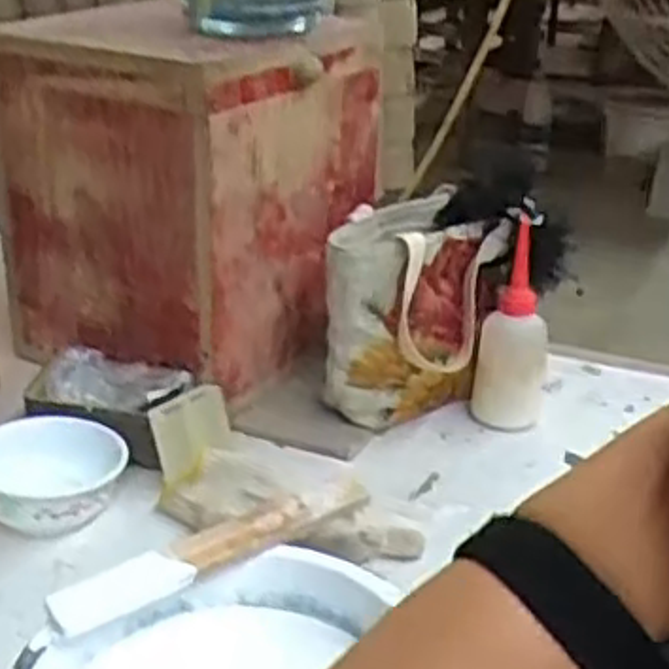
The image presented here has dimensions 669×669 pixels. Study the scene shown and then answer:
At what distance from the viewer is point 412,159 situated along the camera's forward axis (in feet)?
9.57

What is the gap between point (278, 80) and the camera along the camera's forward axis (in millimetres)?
850

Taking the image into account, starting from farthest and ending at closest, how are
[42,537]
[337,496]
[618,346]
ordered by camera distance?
[618,346], [42,537], [337,496]

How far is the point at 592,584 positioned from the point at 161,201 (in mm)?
619

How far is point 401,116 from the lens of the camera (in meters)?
2.85

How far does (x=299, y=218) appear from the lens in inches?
36.99

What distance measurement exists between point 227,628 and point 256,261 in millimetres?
347

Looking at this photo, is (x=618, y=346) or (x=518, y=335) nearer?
(x=518, y=335)

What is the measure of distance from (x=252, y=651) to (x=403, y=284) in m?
0.35

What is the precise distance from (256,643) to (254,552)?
0.210ft

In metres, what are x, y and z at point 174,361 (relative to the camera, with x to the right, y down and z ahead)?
(-0.134, 0.023, 0.893)

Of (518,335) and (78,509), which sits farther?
(518,335)

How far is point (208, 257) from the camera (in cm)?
84.8

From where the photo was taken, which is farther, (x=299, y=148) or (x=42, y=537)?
(x=299, y=148)

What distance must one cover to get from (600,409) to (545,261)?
0.14 m

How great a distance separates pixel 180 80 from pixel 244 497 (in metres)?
0.31

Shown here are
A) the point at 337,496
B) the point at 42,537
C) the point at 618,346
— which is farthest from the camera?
the point at 618,346

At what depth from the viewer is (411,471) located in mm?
864

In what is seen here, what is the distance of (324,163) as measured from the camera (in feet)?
3.10

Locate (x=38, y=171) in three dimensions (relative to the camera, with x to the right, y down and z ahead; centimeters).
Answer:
(-25.2, -14.0, 90.8)

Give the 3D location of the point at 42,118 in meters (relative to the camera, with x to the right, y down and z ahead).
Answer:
(-0.240, -0.178, 0.877)

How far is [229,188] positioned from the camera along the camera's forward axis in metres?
0.84

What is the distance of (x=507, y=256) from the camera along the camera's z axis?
926 mm
